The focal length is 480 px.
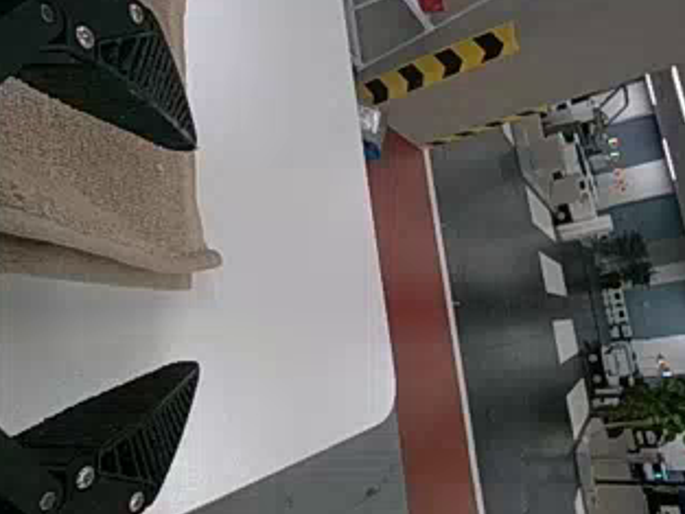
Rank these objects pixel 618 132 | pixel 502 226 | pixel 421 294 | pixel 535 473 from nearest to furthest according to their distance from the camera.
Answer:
pixel 421 294, pixel 535 473, pixel 502 226, pixel 618 132

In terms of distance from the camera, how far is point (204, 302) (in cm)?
29.9

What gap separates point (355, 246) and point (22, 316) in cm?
28.4

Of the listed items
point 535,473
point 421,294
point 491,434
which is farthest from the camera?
point 535,473

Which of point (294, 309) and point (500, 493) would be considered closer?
point (294, 309)

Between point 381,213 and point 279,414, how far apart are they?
2108 mm

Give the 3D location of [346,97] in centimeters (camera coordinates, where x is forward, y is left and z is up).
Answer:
(49.9, -0.6, 16.8)

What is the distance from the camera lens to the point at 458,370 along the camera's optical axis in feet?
9.36

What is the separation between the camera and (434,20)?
80.88 inches

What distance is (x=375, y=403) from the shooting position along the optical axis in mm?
423

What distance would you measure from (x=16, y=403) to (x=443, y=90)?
7.718 feet

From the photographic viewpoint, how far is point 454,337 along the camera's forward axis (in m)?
2.92

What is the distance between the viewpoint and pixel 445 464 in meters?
2.45

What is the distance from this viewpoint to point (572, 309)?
7.62 metres

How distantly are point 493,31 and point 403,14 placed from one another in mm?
466

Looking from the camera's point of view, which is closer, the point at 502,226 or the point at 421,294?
the point at 421,294

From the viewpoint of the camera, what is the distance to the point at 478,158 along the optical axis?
4.36 meters

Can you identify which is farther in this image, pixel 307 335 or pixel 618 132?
pixel 618 132

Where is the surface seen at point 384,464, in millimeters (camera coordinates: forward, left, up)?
(1918, -172, -843)

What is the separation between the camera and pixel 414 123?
2617 millimetres

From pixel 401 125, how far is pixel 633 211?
12456 millimetres

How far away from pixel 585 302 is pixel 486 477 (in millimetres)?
7653

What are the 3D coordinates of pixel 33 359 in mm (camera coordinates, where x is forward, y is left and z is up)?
(217, 134, -45)
